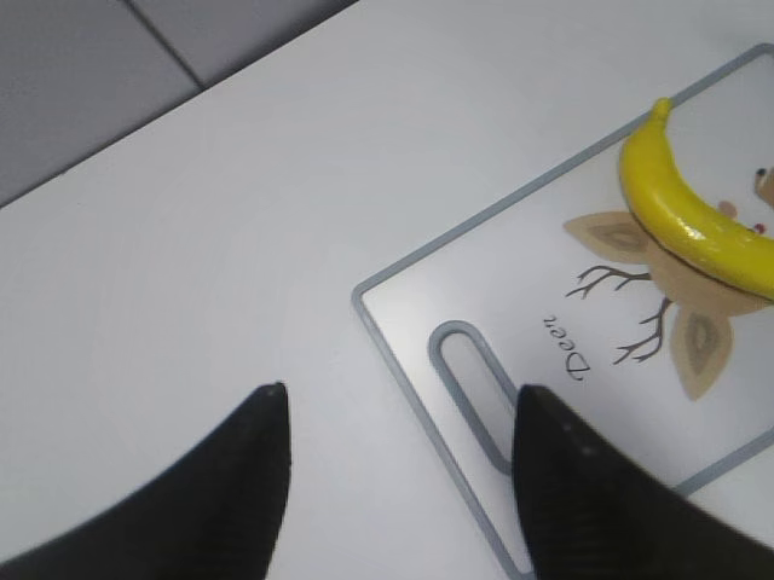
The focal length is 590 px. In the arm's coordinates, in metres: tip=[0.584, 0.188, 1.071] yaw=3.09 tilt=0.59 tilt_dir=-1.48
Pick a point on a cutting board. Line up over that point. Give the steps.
Cutting board: at (549, 290)
Going straight down, the gripper lands at: (436, 416)
Gap right in the image ≈ 0.080 m
Gap up in the image ≈ 0.086 m
Image right, in the arm's axes = (cos(yaw), sin(yaw)) = (cos(3.09), sin(3.09)) = (-0.999, 0.052)
Image up, in the arm's axes = (-sin(yaw), cos(yaw)) = (-0.052, -0.999)
Move = gap right × image right + gap up × image up = 0.080 × (-0.999, 0.052) + 0.086 × (-0.052, -0.999) = (-0.084, -0.082) m
Goal = tip + move = (0.584, 0.188) + (-0.084, -0.082) = (0.500, 0.106) m
Length of the move = √((-0.084)² + (-0.082)²) = 0.117 m
Lined up before the move (within 0.02 m)? 0.117 ≥ 0.02, so no
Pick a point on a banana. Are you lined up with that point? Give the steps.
Banana: at (718, 247)
Going straight down, the gripper lands at: (436, 416)
Gap right in the image ≈ 0.176 m
Gap up in the image ≈ 0.104 m
Image right, in the arm's axes = (cos(yaw), sin(yaw)) = (cos(3.09), sin(3.09)) = (-0.999, 0.052)
Image up, in the arm's axes = (-sin(yaw), cos(yaw)) = (-0.052, -0.999)
Move = gap right × image right + gap up × image up = 0.176 × (-0.999, 0.052) + 0.104 × (-0.052, -0.999) = (-0.181, -0.095) m
Goal = tip + move = (0.584, 0.188) + (-0.181, -0.095) = (0.403, 0.093) m
Length of the move = √((-0.181)² + (-0.095)²) = 0.204 m
Lined up (within 0.02 m)? 0.204 ≥ 0.02, so no
